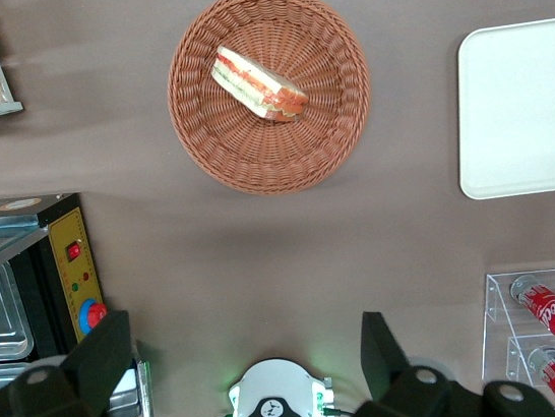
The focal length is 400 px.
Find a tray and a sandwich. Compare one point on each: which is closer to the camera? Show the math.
Tray: at (536, 105), depth ≈ 61.2 cm
Sandwich: at (258, 88), depth ≈ 50.7 cm
Comparison: 50.7 < 61.2
Answer: sandwich
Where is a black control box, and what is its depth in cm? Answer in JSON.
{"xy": [72, 266], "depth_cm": 63.3}
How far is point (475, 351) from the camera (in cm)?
73.9
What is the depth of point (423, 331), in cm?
73.2
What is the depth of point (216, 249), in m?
0.700
